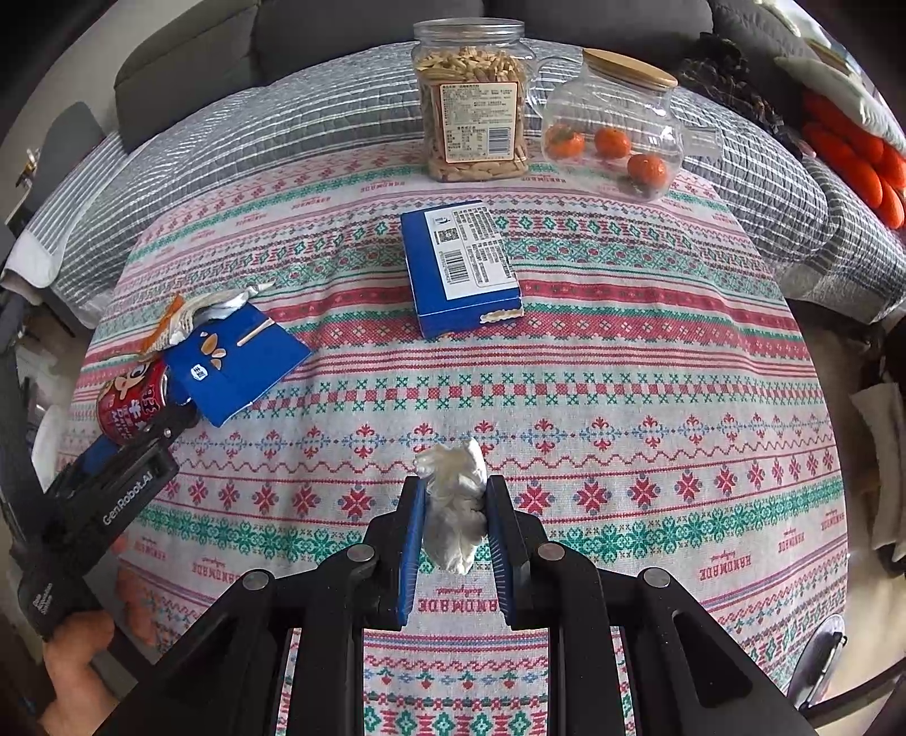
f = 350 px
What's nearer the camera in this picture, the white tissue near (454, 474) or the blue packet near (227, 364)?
The white tissue.

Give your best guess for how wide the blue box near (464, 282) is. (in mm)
55 millimeters.

